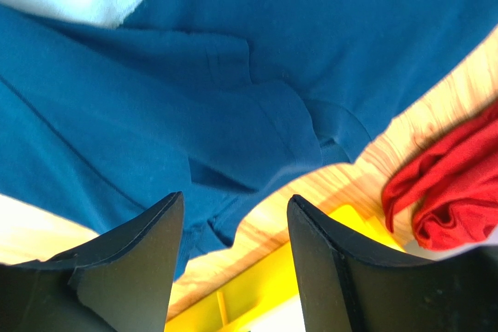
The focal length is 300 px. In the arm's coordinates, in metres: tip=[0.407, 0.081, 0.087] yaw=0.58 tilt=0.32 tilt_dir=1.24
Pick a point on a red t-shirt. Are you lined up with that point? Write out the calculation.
Red t-shirt: pixel (471, 186)
Going straight down, the gripper lands at: (209, 127)
Offset right in the picture ≈ 0.226 m
Offset up in the picture ≈ -0.077 m
Picture right, in the arm's axes = (cos(yaw), sin(yaw)) = (cos(0.58), sin(0.58)) = (0.836, 0.548)
Picture up, in the arm's axes = (-sin(yaw), cos(yaw)) = (-0.548, 0.836)
Move = offset right × picture right + offset up × picture up = 0.226 × (0.836, 0.548) + (-0.077) × (-0.548, 0.836) = (0.231, 0.059) m
New position = tip + move = (0.407, 0.081) + (0.231, 0.059) = (0.638, 0.140) m
Length of the move = √(0.231² + 0.059²) = 0.238 m
Lined up (within 0.02 m)? 0.238 ≥ 0.02, so no
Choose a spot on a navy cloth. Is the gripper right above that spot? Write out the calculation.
Navy cloth: pixel (117, 103)
Going straight down, the gripper lands at: (209, 127)
Offset right in the picture ≈ -0.052 m
Offset up in the picture ≈ 0.030 m
Picture right, in the arm's axes = (cos(yaw), sin(yaw)) = (cos(0.58), sin(0.58)) = (0.836, 0.548)
Picture up, in the arm's axes = (-sin(yaw), cos(yaw)) = (-0.548, 0.836)
Move = offset right × picture right + offset up × picture up = -0.052 × (0.836, 0.548) + 0.030 × (-0.548, 0.836) = (-0.060, -0.003) m
New position = tip + move = (0.407, 0.081) + (-0.060, -0.003) = (0.347, 0.078) m
Length of the move = √((-0.060)² + (-0.003)²) = 0.060 m
Lined up (within 0.02 m)? 0.060 ≥ 0.02, so no
